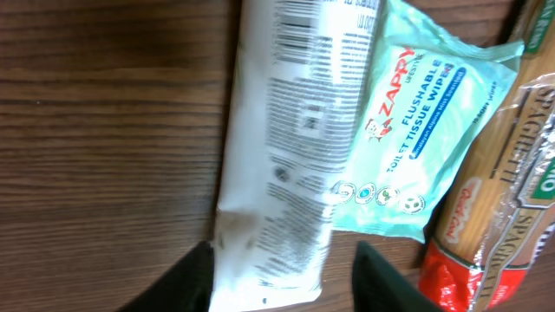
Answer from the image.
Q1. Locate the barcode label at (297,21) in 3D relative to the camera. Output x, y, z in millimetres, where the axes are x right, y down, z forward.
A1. 6, -46, 95

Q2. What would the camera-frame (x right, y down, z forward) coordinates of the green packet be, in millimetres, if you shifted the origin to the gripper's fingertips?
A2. 77, -70, 34

